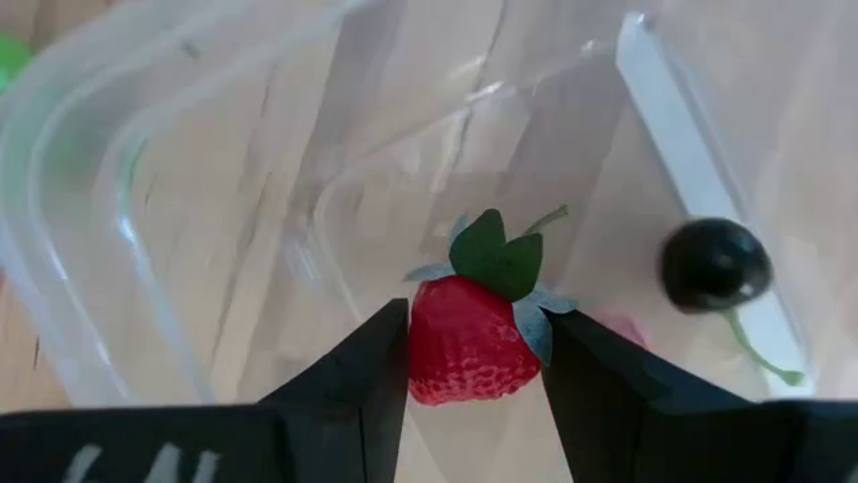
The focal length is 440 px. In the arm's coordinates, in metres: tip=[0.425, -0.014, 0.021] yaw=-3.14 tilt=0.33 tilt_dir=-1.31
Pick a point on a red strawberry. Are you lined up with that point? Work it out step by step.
Red strawberry: pixel (464, 341)
Spot straight below the gripper: (475, 316)
Error right in the image ≈ -0.003 m
Error up in the image ≈ -0.002 m
Image right, in the arm's axes = (cos(yaw), sin(yaw)) = (cos(-3.14), sin(-3.14)) = (-1.000, -0.002)
Image up, in the arm's axes = (-sin(yaw), cos(yaw)) = (0.002, -1.000)
Move = error right × image right + error up × image up = -0.003 × (-1.000, -0.002) + (-0.002) × (0.002, -1.000) = (0.003, 0.002) m
Target = tip + move = (0.425, -0.014) + (0.003, 0.002) = (0.428, -0.012) m
Length of the move = √(0.003² + 0.002²) = 0.004 m
Lined up (within 0.02 m)? 0.004 < 0.02, so yes
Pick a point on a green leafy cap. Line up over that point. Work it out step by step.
Green leafy cap: pixel (494, 255)
Spot straight below the gripper: (475, 316)
Error right in the image ≈ 0.004 m
Error up in the image ≈ 0.016 m
Image right, in the arm's axes = (cos(yaw), sin(yaw)) = (cos(-3.14), sin(-3.14)) = (-1.000, -0.002)
Image up, in the arm's axes = (-sin(yaw), cos(yaw)) = (0.002, -1.000)
Move = error right × image right + error up × image up = 0.004 × (-1.000, -0.002) + 0.016 × (0.002, -1.000) = (-0.004, -0.016) m
Target = tip + move = (0.425, -0.014) + (-0.004, -0.016) = (0.421, -0.030) m
Length of the move = √((-0.004)² + (-0.016)²) = 0.016 m
Lined up already (within 0.02 m)? 0.016 < 0.02, so yes
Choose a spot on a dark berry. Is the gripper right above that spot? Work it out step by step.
Dark berry: pixel (713, 263)
Spot straight below the gripper: (475, 316)
Error right in the image ≈ 0.065 m
Error up in the image ≈ 0.013 m
Image right, in the arm's axes = (cos(yaw), sin(yaw)) = (cos(-3.14), sin(-3.14)) = (-1.000, -0.002)
Image up, in the arm's axes = (-sin(yaw), cos(yaw)) = (0.002, -1.000)
Move = error right × image right + error up × image up = 0.065 × (-1.000, -0.002) + 0.013 × (0.002, -1.000) = (-0.065, -0.013) m
Target = tip + move = (0.425, -0.014) + (-0.065, -0.013) = (0.360, -0.027) m
Length of the move = √((-0.065)² + (-0.013)²) = 0.066 m
Lined up (within 0.02 m)? 0.066 ≥ 0.02, so no
